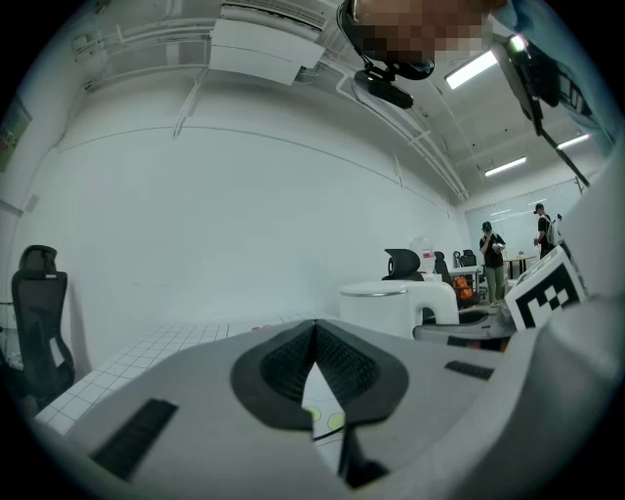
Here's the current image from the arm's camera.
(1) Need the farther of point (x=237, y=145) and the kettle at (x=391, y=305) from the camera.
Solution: The farther one is point (x=237, y=145).
